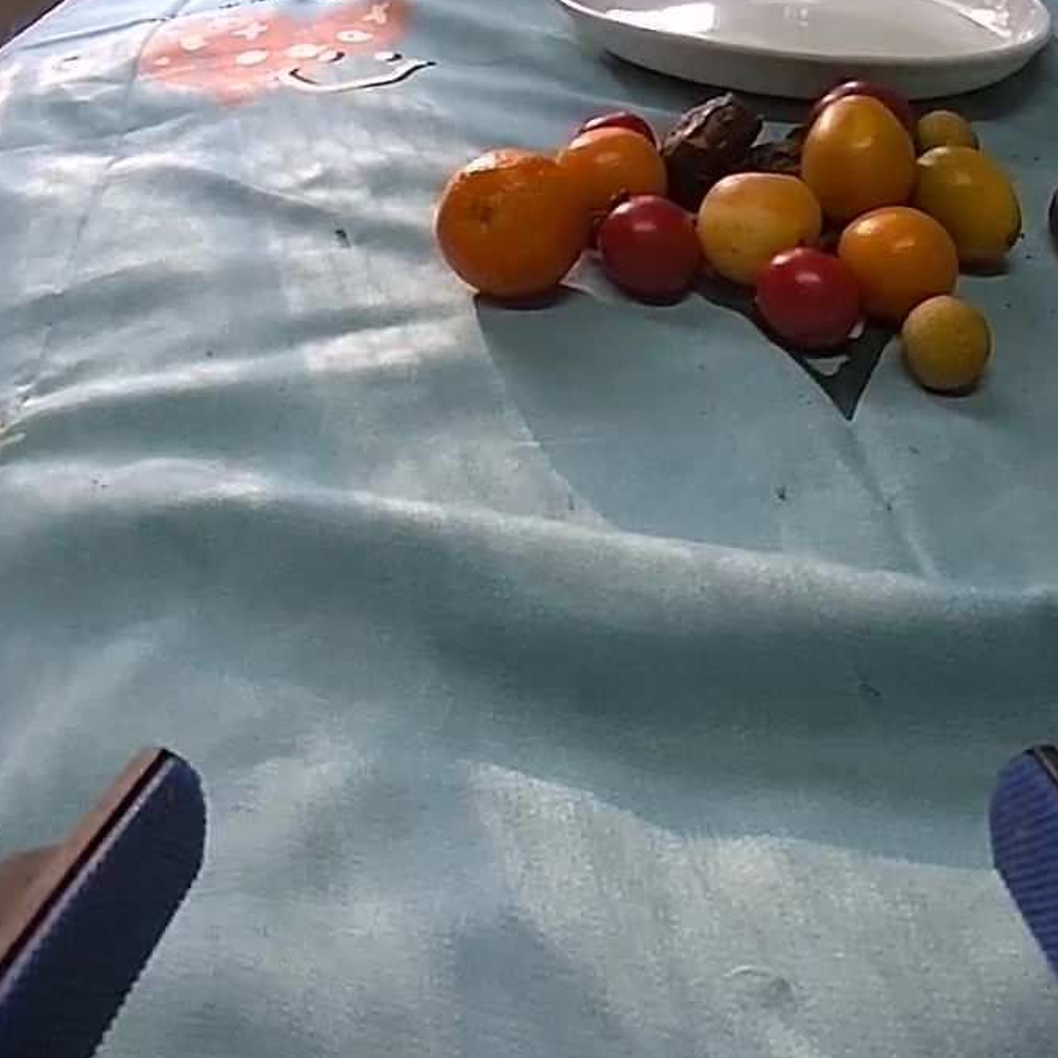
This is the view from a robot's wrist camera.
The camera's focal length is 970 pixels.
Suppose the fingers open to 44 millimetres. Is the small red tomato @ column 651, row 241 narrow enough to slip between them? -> yes
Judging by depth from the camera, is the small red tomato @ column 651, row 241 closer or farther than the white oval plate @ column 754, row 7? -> closer
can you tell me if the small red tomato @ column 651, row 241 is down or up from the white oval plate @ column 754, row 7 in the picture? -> down
